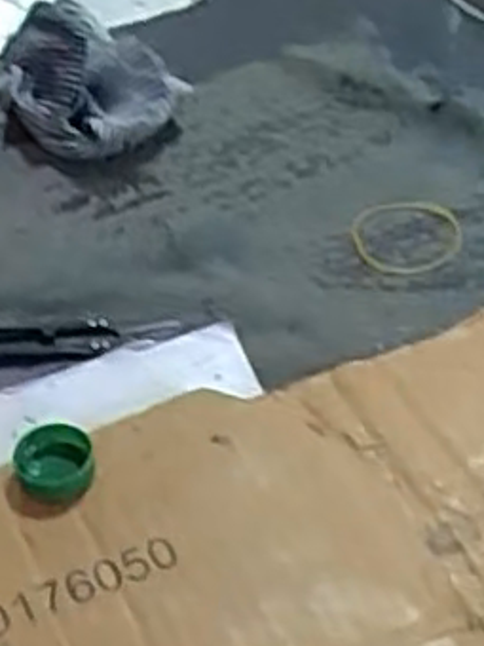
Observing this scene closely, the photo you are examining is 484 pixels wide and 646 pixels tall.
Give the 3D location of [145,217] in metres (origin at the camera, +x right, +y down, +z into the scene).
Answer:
(-0.049, -0.053, 0.597)

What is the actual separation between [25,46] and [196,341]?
0.23m

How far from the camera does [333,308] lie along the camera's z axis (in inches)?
21.33

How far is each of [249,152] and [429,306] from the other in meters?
0.15

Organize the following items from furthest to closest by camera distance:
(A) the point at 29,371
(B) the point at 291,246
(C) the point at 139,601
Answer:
(B) the point at 291,246 → (A) the point at 29,371 → (C) the point at 139,601

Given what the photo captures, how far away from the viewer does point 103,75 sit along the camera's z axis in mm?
620

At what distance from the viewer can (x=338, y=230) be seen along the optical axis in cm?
58.8

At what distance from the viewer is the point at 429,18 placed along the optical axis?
751 mm

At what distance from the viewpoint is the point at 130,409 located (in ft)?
1.60

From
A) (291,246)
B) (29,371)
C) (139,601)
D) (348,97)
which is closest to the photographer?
(139,601)

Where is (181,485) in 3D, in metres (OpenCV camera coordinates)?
(-0.024, 0.064, 0.455)

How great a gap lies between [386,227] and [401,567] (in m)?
0.21

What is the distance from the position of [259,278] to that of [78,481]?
0.16 metres

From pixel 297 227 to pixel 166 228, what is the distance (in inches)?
2.58

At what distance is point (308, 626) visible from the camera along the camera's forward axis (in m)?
0.41

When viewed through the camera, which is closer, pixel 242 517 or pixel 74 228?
pixel 242 517

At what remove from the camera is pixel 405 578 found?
1.397 feet

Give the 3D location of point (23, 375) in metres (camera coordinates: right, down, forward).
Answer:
(-0.098, 0.023, 0.517)

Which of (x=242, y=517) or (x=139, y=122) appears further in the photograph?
(x=139, y=122)

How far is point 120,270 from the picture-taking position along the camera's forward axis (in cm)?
57.0

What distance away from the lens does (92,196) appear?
0.61 m

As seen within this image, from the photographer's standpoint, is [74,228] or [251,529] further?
[74,228]

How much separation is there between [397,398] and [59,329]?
0.518 ft
